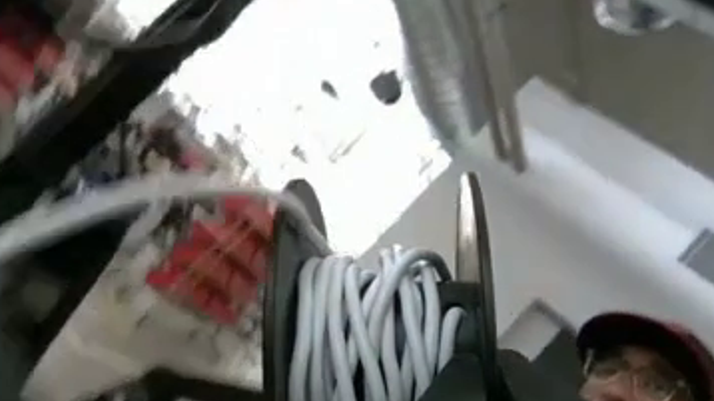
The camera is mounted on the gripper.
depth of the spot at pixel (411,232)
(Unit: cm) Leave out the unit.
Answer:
390.9
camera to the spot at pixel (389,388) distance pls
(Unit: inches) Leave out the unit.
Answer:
4.2
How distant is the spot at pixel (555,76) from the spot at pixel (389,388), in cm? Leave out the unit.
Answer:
387.5
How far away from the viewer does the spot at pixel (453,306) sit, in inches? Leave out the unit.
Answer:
4.5
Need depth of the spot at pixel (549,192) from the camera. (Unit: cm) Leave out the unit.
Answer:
365.9
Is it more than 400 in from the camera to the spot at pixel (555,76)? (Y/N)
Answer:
N.
